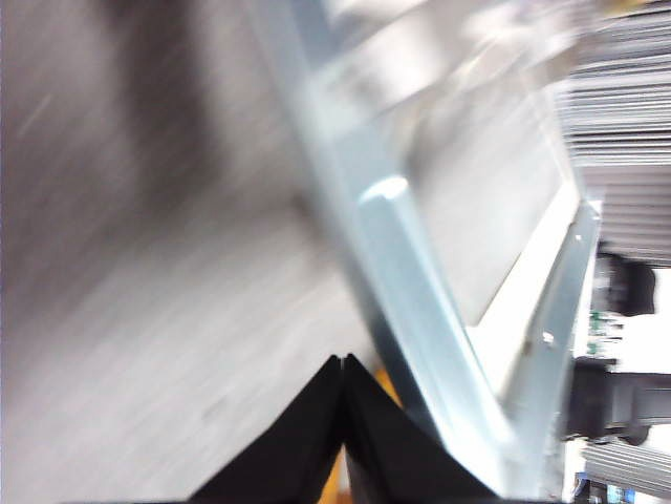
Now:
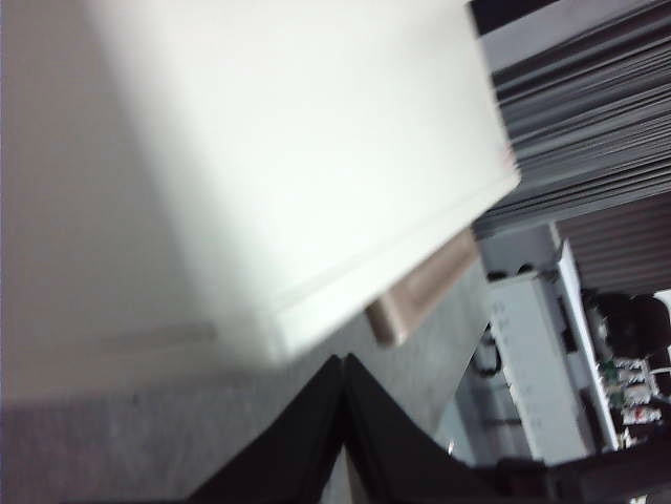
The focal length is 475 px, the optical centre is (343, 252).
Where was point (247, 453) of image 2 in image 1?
on the gripper
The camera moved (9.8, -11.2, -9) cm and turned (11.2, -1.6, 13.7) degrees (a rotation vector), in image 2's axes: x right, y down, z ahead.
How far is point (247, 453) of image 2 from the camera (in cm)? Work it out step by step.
Same point in image 1: it moves with the camera, so can't triangulate
Estimated depth ≈ 7.9 cm
